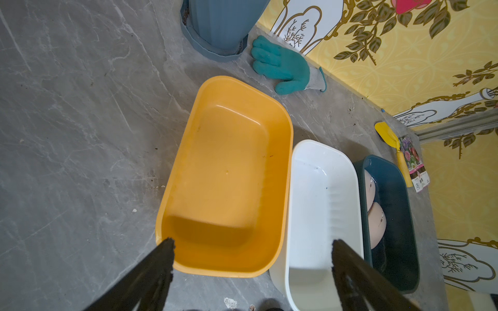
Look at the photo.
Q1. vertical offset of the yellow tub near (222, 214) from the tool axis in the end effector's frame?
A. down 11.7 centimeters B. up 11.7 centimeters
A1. A.

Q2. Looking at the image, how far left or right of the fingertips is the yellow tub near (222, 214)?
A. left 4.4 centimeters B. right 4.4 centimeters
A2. A.

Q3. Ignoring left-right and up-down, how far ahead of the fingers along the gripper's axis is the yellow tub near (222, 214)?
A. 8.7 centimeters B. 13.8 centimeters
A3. B.

